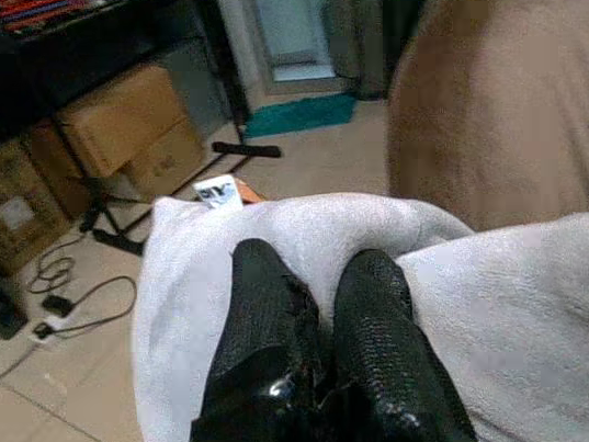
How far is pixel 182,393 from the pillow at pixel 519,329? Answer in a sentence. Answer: The actual distance between pixel 182,393 and the pillow at pixel 519,329 is close to 3.1 inches.
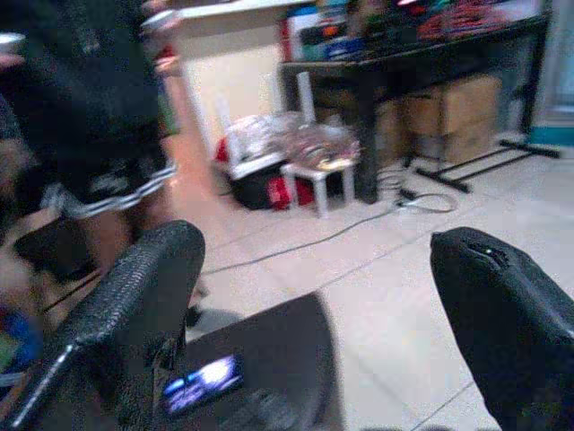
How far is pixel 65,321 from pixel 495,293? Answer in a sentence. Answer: The actual distance between pixel 65,321 and pixel 495,293 is close to 3.2 inches.
